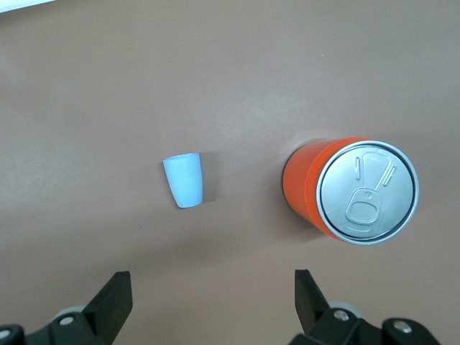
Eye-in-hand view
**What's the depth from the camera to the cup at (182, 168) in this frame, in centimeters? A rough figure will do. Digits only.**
56

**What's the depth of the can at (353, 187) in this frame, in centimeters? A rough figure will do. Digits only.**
43

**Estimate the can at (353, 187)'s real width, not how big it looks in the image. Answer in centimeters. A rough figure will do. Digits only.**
16

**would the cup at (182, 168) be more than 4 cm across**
Yes

